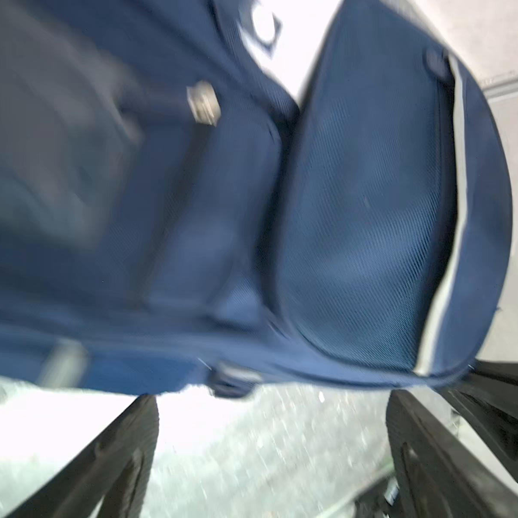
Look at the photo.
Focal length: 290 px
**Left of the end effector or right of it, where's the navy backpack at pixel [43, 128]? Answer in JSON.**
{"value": "left"}

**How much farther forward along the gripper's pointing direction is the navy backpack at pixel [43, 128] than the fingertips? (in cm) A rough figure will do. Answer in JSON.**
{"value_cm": 8}

